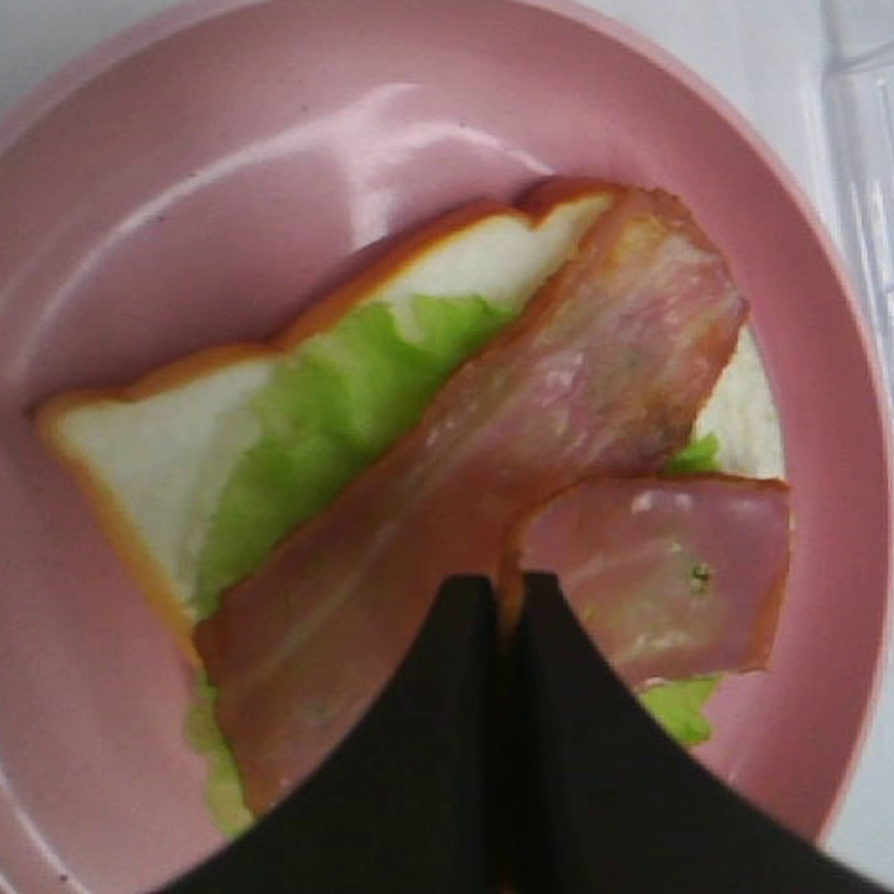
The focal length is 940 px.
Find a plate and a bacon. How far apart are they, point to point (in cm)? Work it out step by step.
Plate: at (198, 175), depth: about 15.8 cm
Bacon: at (596, 381), depth: about 17.5 cm
Difference across the image: about 7.7 cm
Depth difference = 17.5 - 15.8 = 1.7 cm
Straight-line distance = sqrt(difference across the image^2 + depth difference^2) = sqrt(7.7^2 + 1.7^2) = 7.9 cm
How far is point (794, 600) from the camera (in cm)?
22.5
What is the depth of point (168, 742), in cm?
16.3
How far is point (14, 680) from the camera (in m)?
0.148
